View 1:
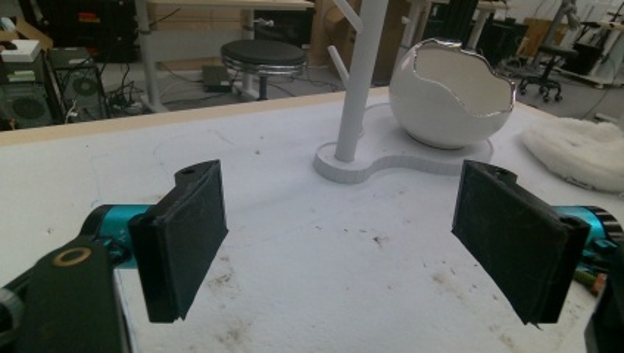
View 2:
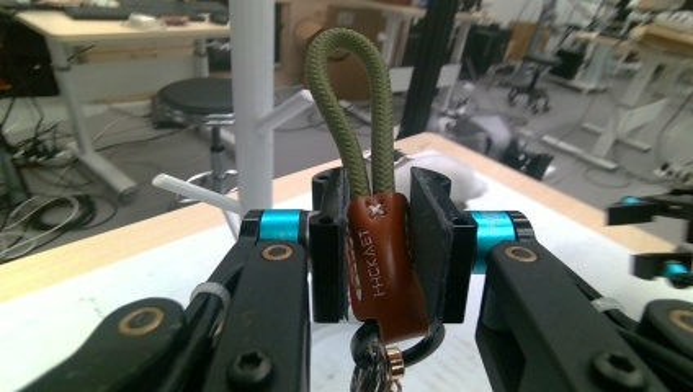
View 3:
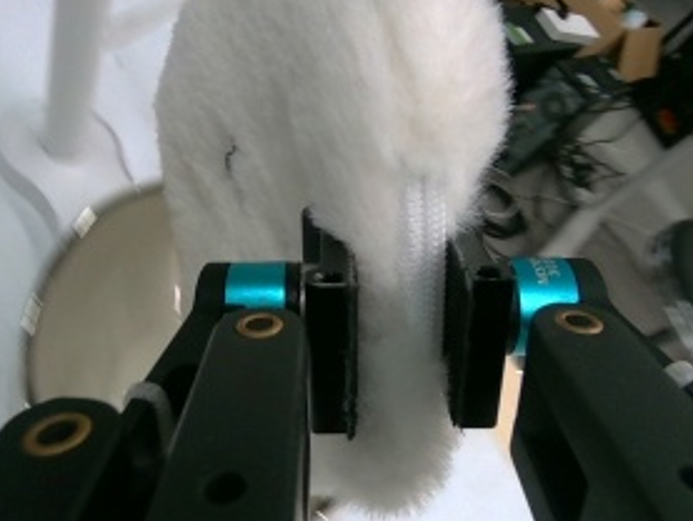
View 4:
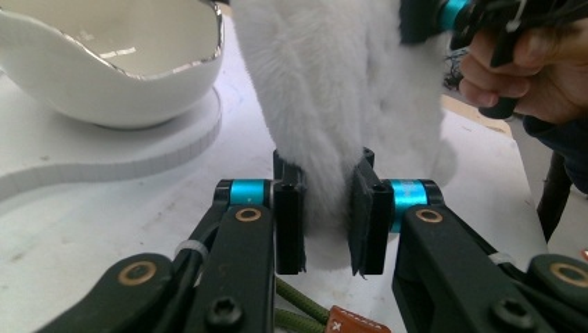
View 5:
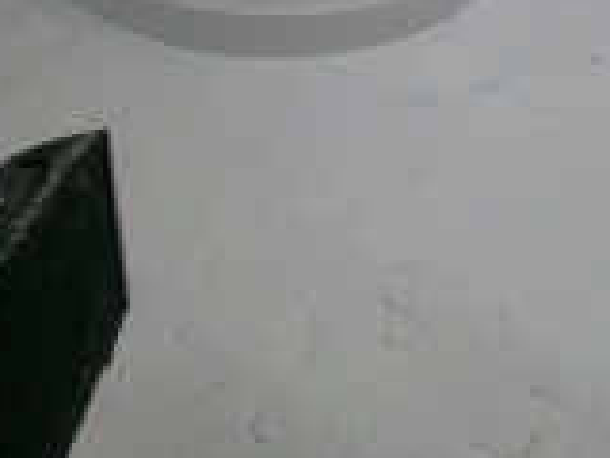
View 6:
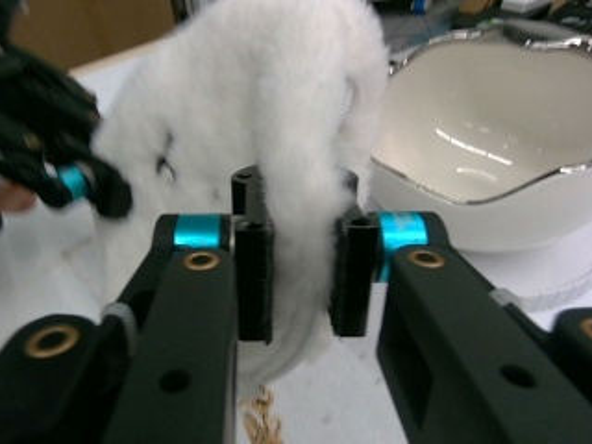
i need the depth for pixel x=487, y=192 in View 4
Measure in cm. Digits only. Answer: 29.3
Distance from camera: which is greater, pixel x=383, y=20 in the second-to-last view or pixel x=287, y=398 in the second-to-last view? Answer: pixel x=383, y=20 in the second-to-last view
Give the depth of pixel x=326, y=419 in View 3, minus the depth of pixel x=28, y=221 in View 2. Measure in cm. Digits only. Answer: -109.5
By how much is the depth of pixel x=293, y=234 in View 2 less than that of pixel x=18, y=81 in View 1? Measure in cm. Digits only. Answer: 100.7
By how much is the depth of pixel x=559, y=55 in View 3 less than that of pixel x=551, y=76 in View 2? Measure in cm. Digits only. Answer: 224.6
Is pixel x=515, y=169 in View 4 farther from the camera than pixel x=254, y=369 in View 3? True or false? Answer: true
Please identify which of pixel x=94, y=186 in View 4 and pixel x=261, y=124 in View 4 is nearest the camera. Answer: pixel x=94, y=186 in View 4
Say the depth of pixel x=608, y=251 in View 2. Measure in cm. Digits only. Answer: 45.9
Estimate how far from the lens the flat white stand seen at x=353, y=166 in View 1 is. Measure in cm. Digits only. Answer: 31.1
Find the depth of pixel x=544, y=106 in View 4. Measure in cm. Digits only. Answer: 22.4
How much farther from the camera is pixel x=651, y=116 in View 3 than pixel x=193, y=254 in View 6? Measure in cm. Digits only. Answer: 220.4
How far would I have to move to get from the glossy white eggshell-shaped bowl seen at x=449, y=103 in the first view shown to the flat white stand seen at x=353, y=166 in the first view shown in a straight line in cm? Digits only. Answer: 11.4
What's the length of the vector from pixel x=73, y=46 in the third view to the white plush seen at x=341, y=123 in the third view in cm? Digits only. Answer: 17.7
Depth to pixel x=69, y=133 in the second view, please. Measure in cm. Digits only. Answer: 162.8
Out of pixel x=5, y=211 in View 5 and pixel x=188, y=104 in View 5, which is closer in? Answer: pixel x=5, y=211 in View 5
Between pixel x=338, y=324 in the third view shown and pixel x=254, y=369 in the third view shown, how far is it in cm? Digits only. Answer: 2.5
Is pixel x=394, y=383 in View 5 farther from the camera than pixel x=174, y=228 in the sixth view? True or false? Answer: true
